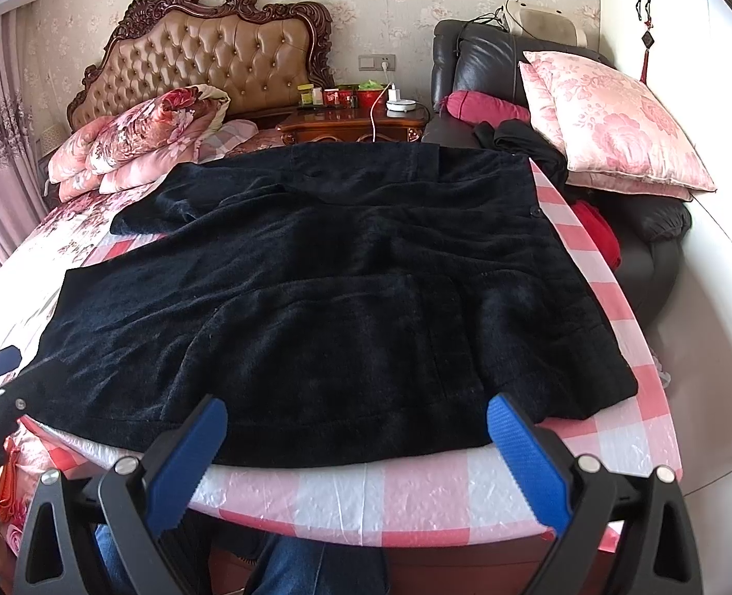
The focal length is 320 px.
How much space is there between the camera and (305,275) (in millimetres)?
315

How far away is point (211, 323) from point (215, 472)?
14.4 cm

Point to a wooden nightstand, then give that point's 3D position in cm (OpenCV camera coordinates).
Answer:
(355,123), at (-3.7, -65.0, 106.8)

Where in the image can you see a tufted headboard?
(205,56)

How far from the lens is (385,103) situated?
116.0 centimetres

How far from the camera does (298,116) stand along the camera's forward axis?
1.17 meters

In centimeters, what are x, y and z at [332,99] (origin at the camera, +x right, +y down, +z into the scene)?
(-14.1, -87.1, 119.8)

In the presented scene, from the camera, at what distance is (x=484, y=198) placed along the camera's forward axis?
1.281 ft

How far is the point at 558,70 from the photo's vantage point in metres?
0.62

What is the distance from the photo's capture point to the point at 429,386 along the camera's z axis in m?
0.23

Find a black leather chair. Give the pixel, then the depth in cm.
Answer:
(484, 67), 87.4 cm

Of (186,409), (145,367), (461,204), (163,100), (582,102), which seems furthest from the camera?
(163,100)

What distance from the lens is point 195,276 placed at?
33.5 cm

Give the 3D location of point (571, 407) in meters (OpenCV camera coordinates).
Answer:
(0.157, 0.081, 0.194)

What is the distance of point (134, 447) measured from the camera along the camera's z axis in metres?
0.19

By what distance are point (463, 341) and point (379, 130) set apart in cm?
106.0

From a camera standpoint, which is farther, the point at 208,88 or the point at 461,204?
the point at 208,88

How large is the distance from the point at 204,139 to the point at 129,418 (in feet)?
4.54

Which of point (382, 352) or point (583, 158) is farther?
point (583, 158)

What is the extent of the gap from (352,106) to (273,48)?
20.89 inches
